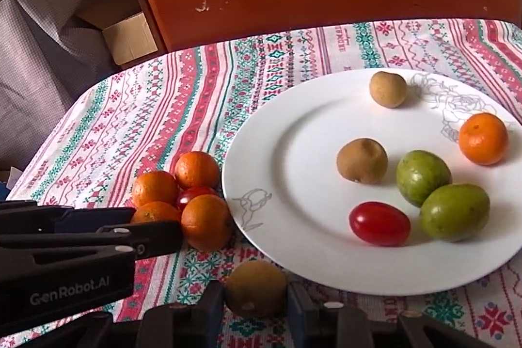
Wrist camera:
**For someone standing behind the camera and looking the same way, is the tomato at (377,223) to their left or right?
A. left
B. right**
B

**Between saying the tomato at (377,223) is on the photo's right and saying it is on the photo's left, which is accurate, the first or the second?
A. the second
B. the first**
B

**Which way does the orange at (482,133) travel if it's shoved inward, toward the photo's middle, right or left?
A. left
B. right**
A

